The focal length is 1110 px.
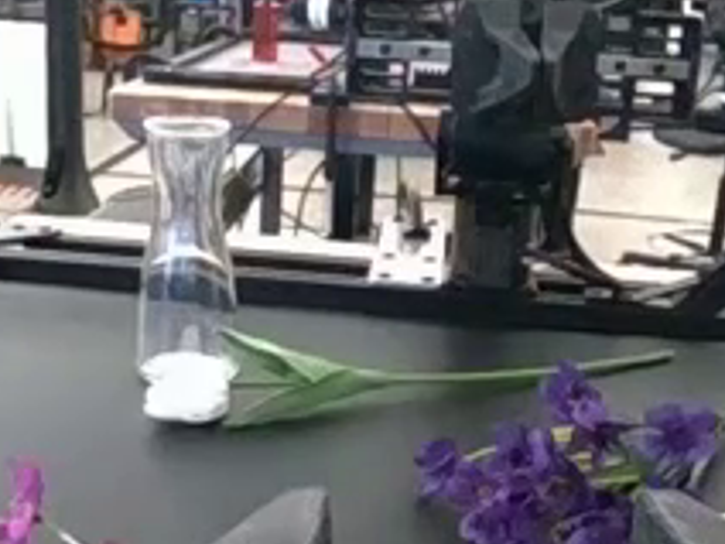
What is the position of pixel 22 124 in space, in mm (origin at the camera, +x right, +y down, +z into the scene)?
(-1235, -528, 4121)

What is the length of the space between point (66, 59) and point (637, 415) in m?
3.320

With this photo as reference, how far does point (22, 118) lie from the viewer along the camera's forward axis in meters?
4.116

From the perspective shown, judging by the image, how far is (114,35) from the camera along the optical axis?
15.594 feet

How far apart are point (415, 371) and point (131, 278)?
0.758ft

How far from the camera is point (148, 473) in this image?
0.513 m

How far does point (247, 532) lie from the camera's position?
0.092 m

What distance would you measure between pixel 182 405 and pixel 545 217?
0.991 feet

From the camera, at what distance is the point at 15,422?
560 mm

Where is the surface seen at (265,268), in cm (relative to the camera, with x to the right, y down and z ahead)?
(-6.9, -0.1, 80.1)

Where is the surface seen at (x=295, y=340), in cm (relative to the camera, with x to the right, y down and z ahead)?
(-4.1, 4.3, 69.2)

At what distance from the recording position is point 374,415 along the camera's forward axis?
59.1cm

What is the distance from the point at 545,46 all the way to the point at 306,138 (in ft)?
4.099

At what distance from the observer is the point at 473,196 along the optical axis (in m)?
0.741

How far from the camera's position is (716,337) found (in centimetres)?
73.7

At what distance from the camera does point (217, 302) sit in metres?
0.623
